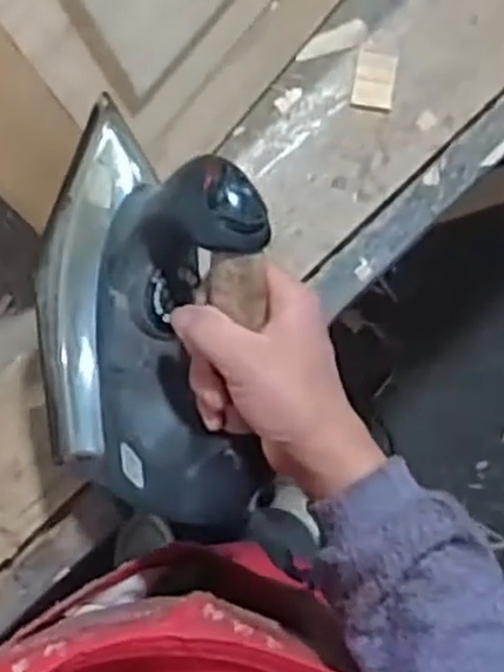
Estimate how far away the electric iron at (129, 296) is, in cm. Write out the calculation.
Edges: (112, 100), (112, 493)
Actual size parallel to the image plane ≈ 23.9 cm
Size in the image = 493 − 100 = 393 px
Focal length ≈ 860 px
Distance = focal length × actual size ÷ size in the image = 860 × 23.9 ÷ 393 = 52.3 cm
